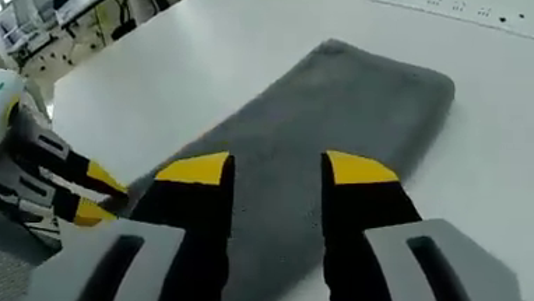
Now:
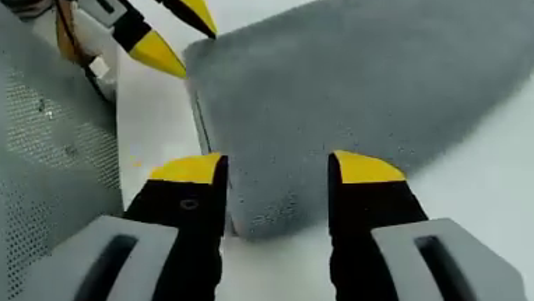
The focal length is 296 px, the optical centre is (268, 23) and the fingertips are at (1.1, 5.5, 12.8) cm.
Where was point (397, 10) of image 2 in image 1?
[281, 123]
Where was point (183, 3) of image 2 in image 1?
[90, 177]
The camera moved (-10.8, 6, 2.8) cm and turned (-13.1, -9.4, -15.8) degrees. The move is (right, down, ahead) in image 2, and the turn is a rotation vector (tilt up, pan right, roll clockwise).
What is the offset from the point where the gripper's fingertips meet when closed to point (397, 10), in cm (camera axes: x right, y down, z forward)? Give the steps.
In image 1: (281, 123)
Lens distortion: too large to triangulate
Estimated depth: about 28.7 cm
Right of the camera: about 13.5 cm
Down from the camera: about -1.3 cm
Offset = (right, down, depth) - fingertips = (13.5, -1.3, 28.7) - (1.1, 5.5, 12.8) = (12.4, -6.8, 15.9) cm
Between the fingers? no
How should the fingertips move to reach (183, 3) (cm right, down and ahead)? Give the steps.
In image 1: (90, 177)
Lens distortion: too large to triangulate
Estimated depth: about 24.1 cm
Right of the camera: about -7.1 cm
Down from the camera: about -1.7 cm
Offset = (right, down, depth) - fingertips = (-7.1, -1.7, 24.1) - (1.1, 5.5, 12.8) = (-8.2, -7.2, 11.3) cm
Between the fingers? no
